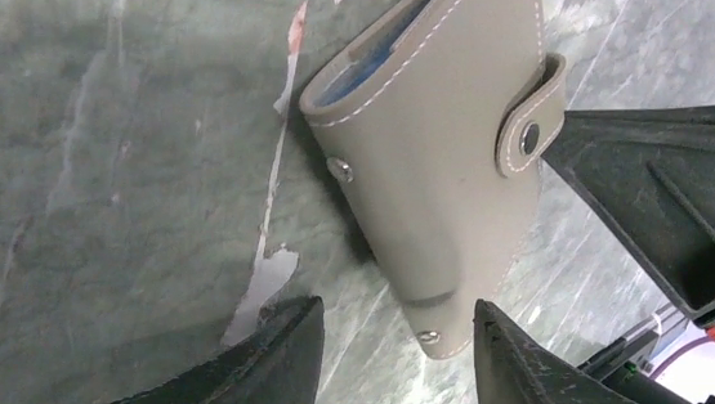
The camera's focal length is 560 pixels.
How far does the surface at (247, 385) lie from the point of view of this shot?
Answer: around 8.8 centimetres
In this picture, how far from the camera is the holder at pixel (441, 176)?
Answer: around 13.7 centimetres
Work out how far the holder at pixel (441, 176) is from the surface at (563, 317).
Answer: around 20.6 centimetres
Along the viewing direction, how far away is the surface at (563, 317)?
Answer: around 30.4 centimetres
